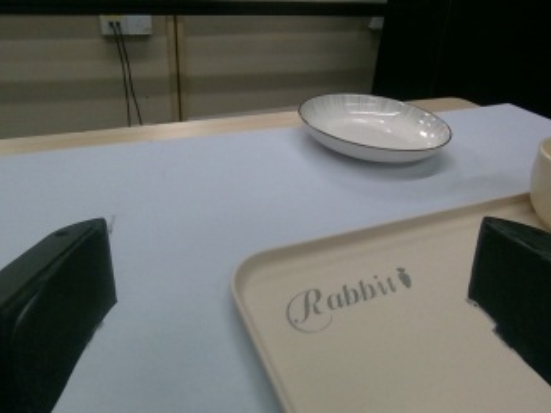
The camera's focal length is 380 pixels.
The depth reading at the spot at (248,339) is 22.4 centimetres.
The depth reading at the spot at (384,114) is 51.8 centimetres.
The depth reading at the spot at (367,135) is 48.4 centimetres.
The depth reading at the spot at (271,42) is 155.6 centimetres.
